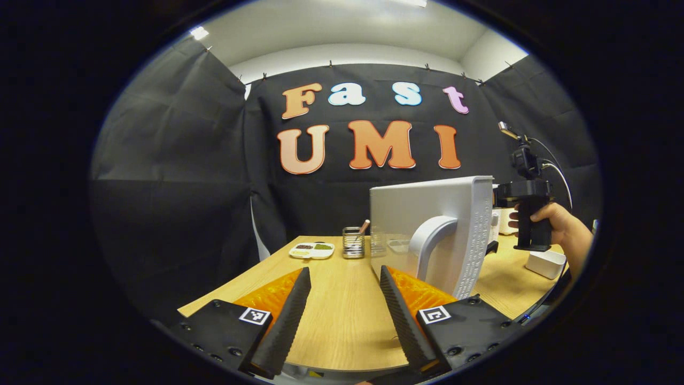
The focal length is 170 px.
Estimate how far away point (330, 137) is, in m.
0.90
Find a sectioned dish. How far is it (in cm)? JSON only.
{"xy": [311, 249], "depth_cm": 60.8}
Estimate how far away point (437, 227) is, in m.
0.14
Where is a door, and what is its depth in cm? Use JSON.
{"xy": [433, 224], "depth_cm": 15.0}
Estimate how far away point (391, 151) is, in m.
0.88
